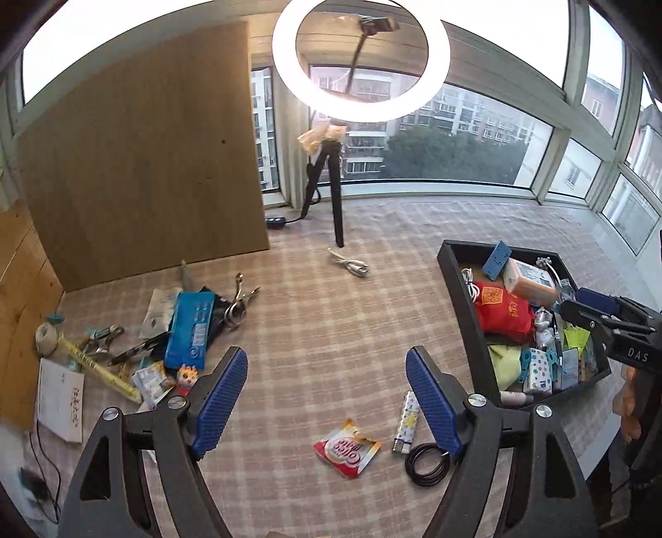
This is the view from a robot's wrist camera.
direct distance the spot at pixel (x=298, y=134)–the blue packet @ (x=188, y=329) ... 37.6 centimeters
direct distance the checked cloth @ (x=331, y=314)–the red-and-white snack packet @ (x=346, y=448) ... 19.2 centimeters
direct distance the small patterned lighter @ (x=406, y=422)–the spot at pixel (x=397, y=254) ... 29.6 centimeters
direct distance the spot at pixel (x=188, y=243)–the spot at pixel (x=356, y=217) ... 34.1 centimeters
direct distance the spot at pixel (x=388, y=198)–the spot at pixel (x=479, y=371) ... 44.2 centimeters
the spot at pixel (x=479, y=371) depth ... 29.0 centimeters
